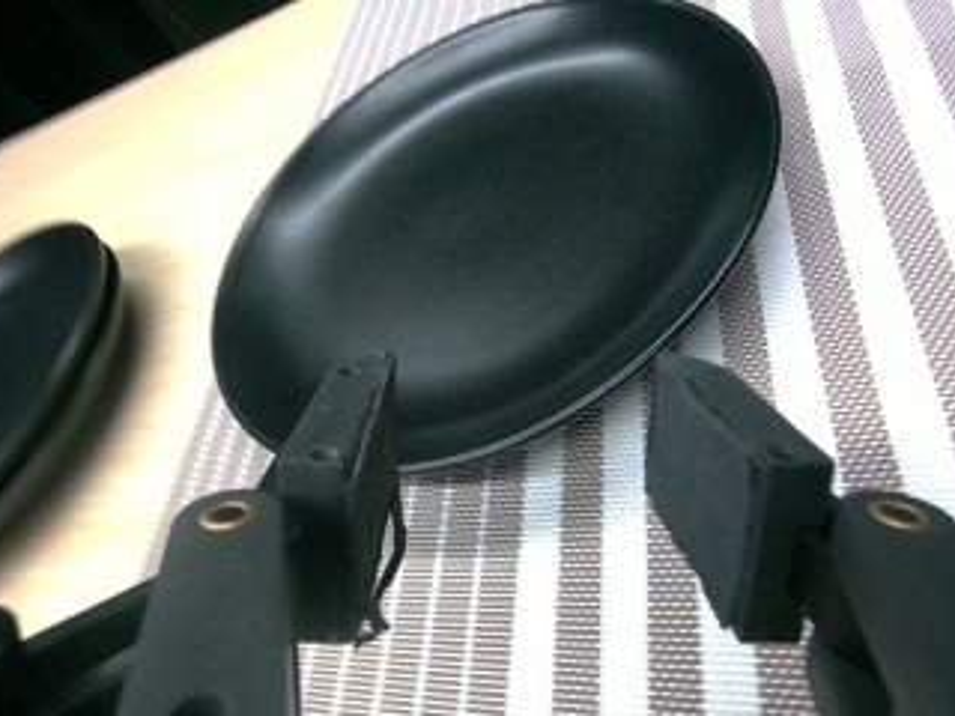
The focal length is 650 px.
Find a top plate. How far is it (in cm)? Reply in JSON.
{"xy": [496, 231], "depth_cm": 24.4}
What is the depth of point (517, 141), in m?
0.264
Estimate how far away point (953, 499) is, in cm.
13.7
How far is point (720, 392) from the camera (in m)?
0.084
